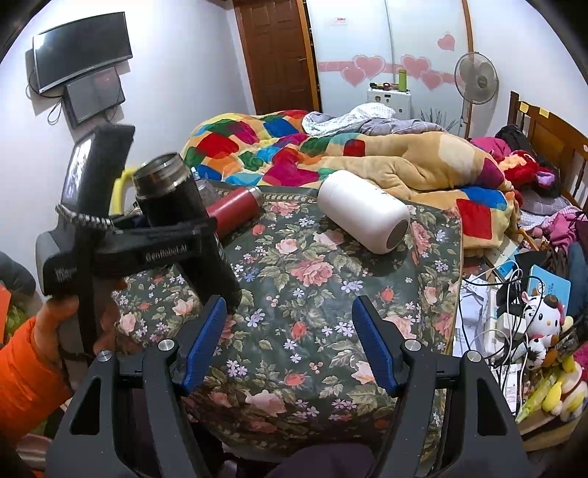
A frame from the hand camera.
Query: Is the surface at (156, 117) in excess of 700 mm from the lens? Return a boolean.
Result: true
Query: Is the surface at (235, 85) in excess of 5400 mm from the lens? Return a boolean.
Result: false
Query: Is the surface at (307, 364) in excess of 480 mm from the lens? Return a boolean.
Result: false
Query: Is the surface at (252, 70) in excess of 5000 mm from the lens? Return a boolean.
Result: false
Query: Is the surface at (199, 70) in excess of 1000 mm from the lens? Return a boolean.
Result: true
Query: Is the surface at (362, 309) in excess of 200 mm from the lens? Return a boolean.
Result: false
